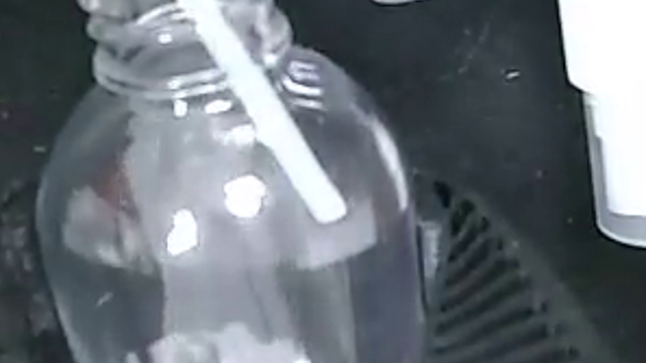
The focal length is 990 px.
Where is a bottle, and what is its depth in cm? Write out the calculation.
Pixel: (244, 333)
Edges: (42, 261), (416, 261)
Apparent size = 416 − 42 = 374 px
Real size ≈ 4.5 cm
Distance from the camera = focal length × real size ÷ apparent size = 990 × 4.5 ÷ 374 = 11.9 cm
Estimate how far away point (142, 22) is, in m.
0.111
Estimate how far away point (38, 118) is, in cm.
14.7
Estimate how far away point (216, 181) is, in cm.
11.1
